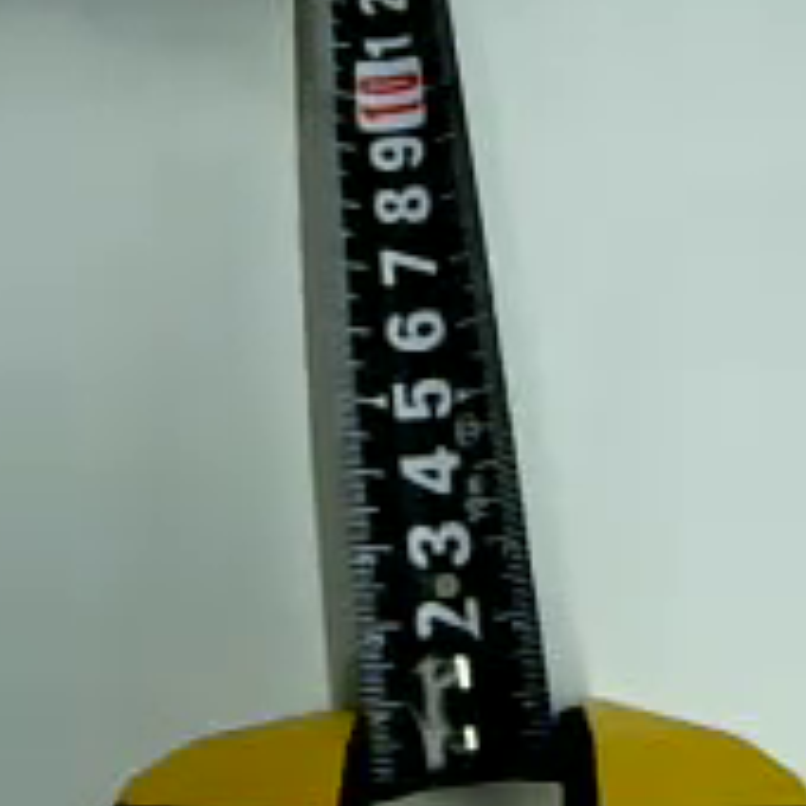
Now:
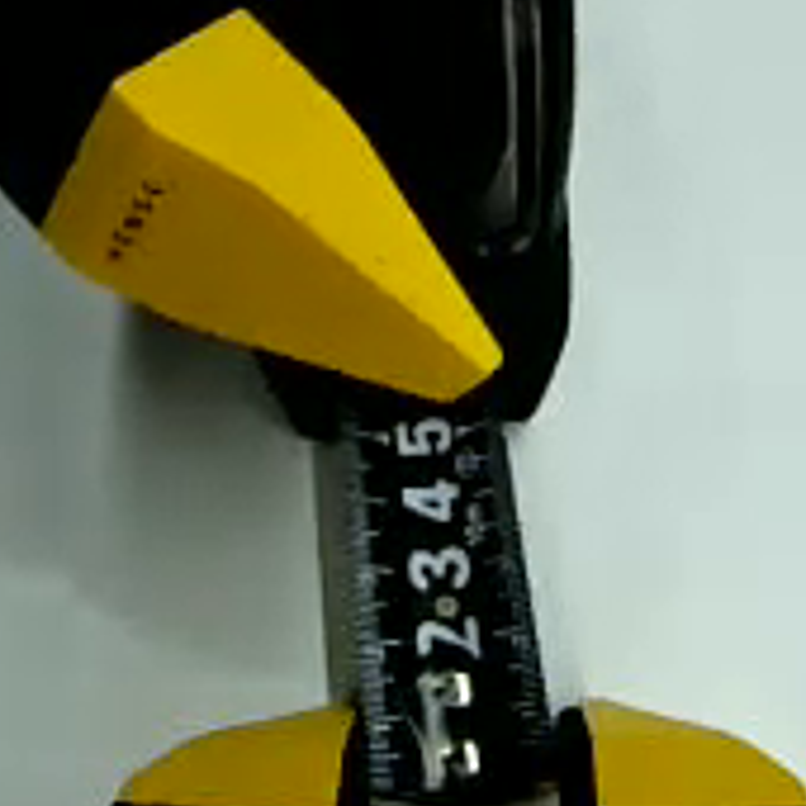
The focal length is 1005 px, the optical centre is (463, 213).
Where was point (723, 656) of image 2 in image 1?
[606, 72]
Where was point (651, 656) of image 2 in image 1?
[548, 67]
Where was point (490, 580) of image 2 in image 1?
out of view
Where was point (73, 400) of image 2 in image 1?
out of view
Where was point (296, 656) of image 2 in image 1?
[262, 64]
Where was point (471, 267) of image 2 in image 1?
out of view
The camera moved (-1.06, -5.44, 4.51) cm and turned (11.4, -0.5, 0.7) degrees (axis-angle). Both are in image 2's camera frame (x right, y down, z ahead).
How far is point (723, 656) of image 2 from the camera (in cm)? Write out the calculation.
In image 1: (606, 72)
Lens distortion: too large to triangulate
Depth by eye ≈ 13.2 cm
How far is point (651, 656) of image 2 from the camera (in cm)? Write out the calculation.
In image 1: (548, 67)
Lens distortion: too large to triangulate
Depth by eye ≈ 13.3 cm
